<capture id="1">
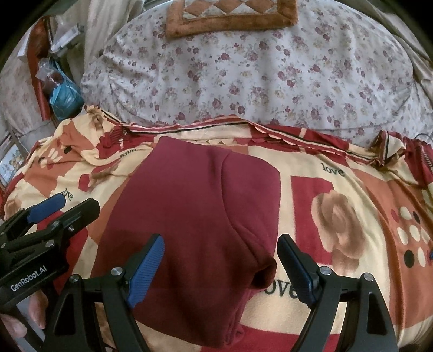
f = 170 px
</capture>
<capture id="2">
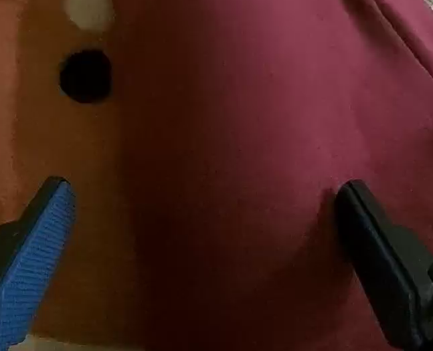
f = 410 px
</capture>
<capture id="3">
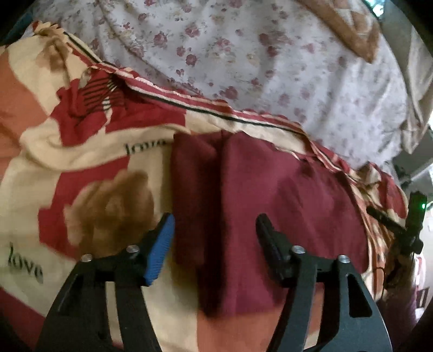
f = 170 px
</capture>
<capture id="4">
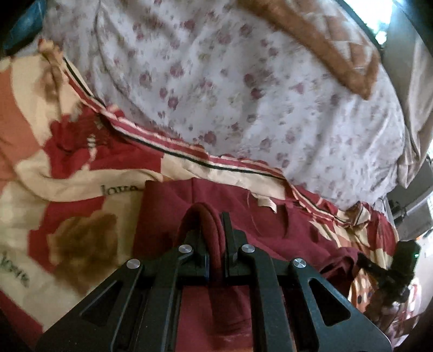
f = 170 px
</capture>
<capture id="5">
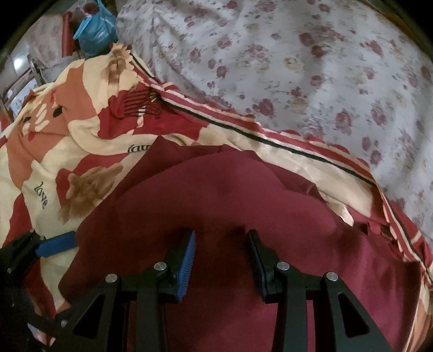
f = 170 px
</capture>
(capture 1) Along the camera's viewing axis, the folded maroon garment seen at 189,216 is 6.0 in out.
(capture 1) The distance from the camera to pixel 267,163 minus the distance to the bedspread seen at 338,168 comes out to -2.8 in.
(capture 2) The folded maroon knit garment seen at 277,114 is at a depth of 4.8 in.
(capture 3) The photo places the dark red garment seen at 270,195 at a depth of 7.2 in.
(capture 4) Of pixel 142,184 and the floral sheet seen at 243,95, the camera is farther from the floral sheet seen at 243,95.
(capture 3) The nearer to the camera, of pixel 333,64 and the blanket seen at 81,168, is the blanket seen at 81,168.
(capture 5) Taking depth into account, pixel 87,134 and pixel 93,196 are 5.8 in apart.
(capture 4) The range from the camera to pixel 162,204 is 7.4 in.
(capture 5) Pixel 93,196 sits 6.1 in from the camera.
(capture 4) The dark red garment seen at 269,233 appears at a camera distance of 11.0 in.
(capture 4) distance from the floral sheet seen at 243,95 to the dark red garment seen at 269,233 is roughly 10.1 in
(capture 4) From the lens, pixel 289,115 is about 11.8 in away.
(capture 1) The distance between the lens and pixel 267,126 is 14.9 in.
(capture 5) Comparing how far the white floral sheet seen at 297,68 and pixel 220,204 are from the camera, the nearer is pixel 220,204.
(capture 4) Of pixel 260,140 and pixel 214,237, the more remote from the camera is pixel 260,140.
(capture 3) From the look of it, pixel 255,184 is 6.9 in from the camera.
